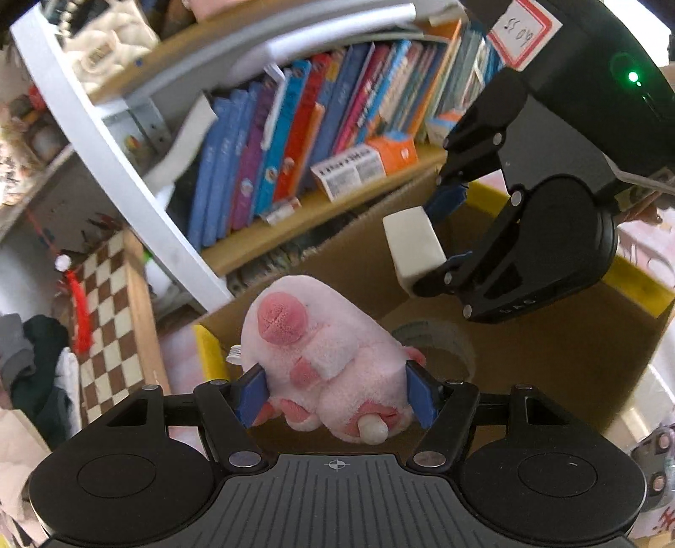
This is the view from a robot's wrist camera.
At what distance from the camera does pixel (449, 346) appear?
24.3 cm

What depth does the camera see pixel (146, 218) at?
31.0 cm

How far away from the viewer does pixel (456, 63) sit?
38.4 cm

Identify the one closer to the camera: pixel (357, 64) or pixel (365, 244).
Pixel (365, 244)

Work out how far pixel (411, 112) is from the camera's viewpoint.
42.0 cm

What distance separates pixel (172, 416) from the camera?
8.4 cm

